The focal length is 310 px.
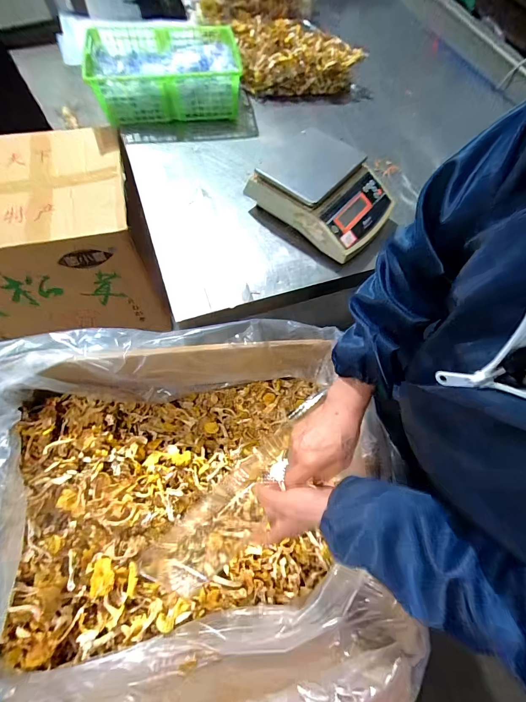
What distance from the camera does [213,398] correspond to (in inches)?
28.52

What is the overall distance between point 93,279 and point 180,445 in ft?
2.042

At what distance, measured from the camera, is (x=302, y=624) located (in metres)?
0.426

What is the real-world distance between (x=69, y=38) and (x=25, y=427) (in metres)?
0.989

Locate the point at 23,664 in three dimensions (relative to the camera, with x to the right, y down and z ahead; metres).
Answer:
(-0.321, 0.419, 0.410)

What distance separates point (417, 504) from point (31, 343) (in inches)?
22.76

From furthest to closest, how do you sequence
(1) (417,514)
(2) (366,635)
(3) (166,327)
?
(3) (166,327)
(2) (366,635)
(1) (417,514)

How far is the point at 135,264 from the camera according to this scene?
0.923m

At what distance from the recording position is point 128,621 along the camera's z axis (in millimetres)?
482

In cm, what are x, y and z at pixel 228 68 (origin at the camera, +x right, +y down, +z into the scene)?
(-7.5, -61.4, 66.7)

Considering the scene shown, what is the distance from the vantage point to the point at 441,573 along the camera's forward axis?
0.261m

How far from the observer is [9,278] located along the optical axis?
84.1 centimetres

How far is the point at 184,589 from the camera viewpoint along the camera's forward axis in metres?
0.490

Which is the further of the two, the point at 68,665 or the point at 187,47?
the point at 187,47

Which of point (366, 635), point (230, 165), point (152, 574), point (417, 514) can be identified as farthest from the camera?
point (230, 165)

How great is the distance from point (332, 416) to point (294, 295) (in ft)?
0.897

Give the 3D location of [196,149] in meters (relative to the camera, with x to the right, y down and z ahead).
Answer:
(-0.153, -0.465, 0.708)

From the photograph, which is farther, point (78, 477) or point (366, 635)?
point (78, 477)

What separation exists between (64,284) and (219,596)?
0.896 meters

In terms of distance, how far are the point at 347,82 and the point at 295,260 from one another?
606 mm

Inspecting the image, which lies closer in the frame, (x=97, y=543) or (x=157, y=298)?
(x=97, y=543)

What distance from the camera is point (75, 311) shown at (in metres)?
1.022

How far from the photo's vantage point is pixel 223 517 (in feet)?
1.826
